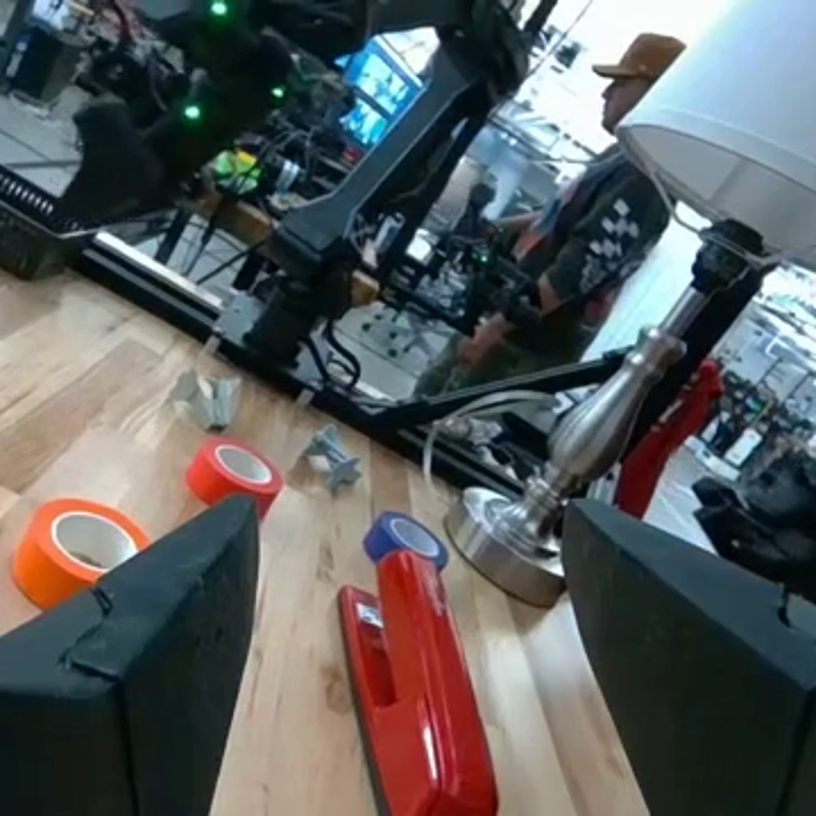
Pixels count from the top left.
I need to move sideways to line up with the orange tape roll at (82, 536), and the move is 14 cm left.
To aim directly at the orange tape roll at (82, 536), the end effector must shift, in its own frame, down.
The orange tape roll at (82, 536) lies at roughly 36 cm from the camera.
